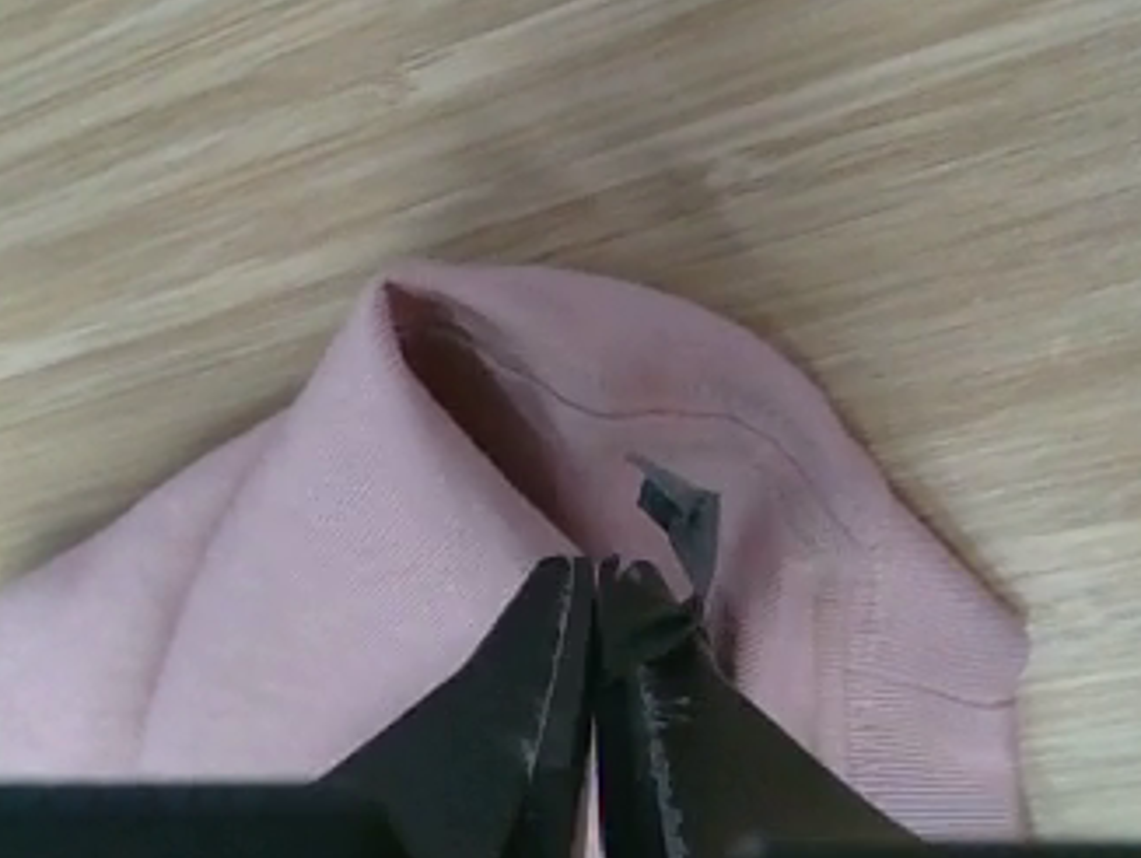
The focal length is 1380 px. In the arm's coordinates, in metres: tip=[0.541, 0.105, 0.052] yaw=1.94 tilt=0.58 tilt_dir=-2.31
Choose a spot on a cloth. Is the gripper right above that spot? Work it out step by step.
Cloth: pixel (306, 579)
Where the gripper would land: (639, 523)
Error right in the image ≈ -0.042 m
Error up in the image ≈ -0.012 m
Image right, in the arm's axes = (cos(yaw), sin(yaw)) = (cos(1.94), sin(1.94)) = (-0.361, 0.933)
Image up, in the arm's axes = (-sin(yaw), cos(yaw)) = (-0.933, -0.361)
Move = error right · image right + error up · image up = -0.042 · (-0.361, 0.933) + (-0.012) · (-0.933, -0.361) = (0.026, -0.035) m
Goal = tip + move = (0.541, 0.105) + (0.026, -0.035) = (0.567, 0.070) m
Length of the move = √(0.026² + (-0.035)²) = 0.044 m
Lined up (within 0.02 m)? 0.044 ≥ 0.02, so no
